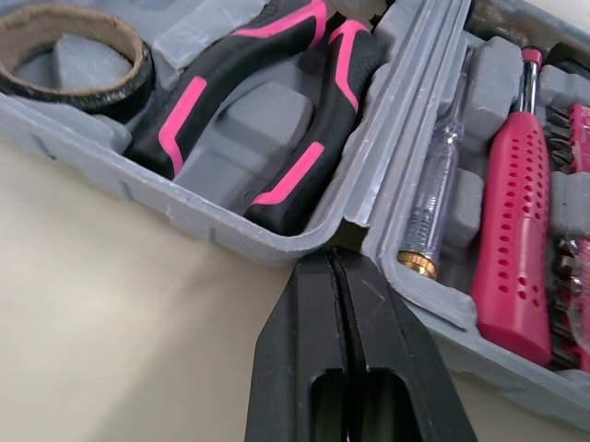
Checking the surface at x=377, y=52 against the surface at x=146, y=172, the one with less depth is the surface at x=146, y=172.
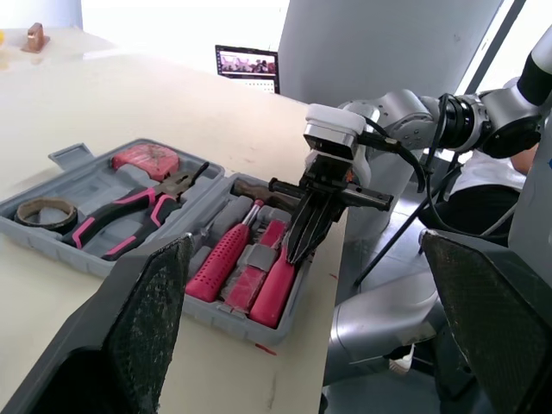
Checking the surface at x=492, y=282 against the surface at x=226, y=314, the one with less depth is the surface at x=492, y=282.
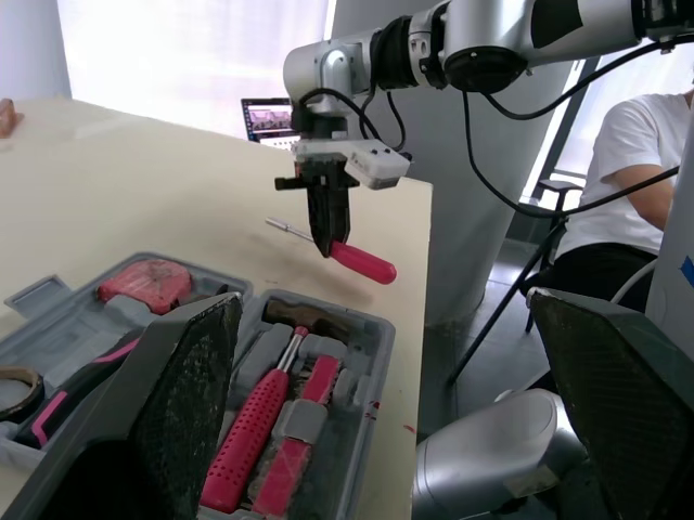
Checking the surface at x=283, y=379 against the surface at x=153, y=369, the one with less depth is the surface at x=153, y=369.
